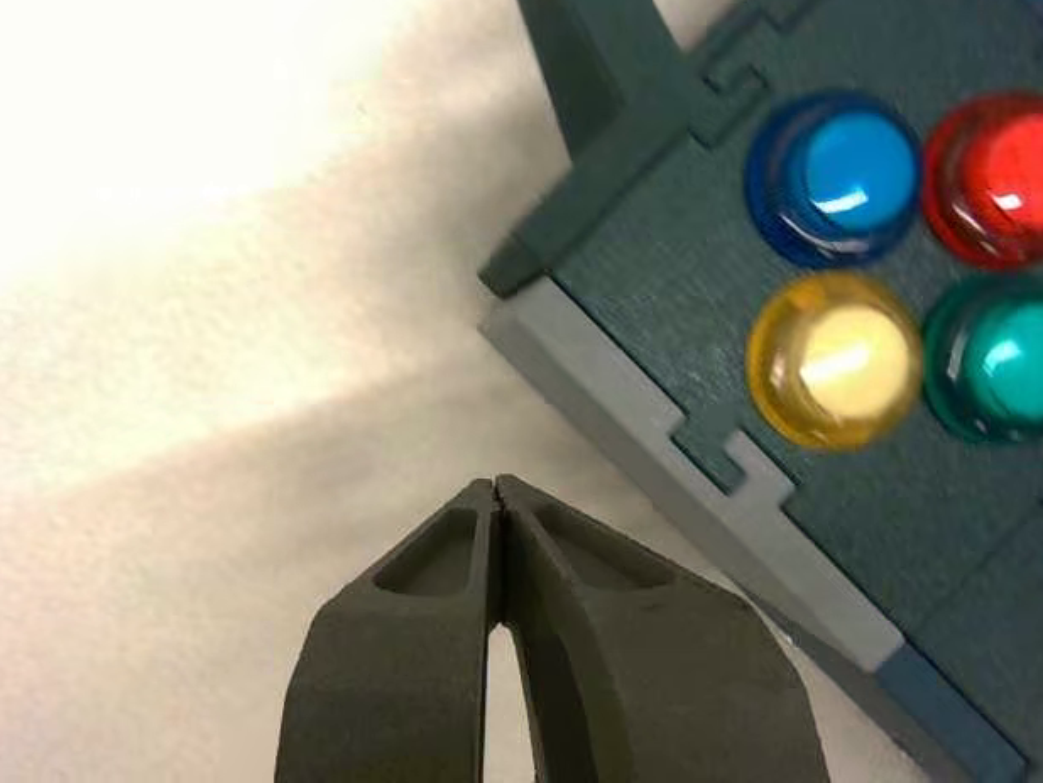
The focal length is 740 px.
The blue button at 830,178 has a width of thirty millimetres.
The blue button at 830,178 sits one hundred thirty-one millimetres from the camera.
